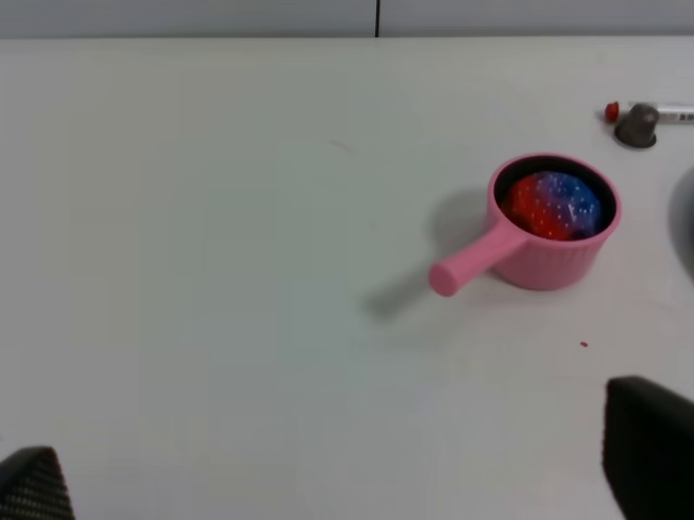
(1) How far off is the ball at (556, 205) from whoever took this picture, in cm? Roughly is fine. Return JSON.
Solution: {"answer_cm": 44}
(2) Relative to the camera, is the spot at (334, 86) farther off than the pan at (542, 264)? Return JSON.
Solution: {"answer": true}
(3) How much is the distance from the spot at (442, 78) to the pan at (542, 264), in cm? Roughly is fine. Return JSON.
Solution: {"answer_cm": 26}
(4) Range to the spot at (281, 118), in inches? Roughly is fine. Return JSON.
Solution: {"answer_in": 23}
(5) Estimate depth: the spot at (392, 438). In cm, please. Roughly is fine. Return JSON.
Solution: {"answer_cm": 39}
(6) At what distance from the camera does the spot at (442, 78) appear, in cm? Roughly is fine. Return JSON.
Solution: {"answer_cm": 63}
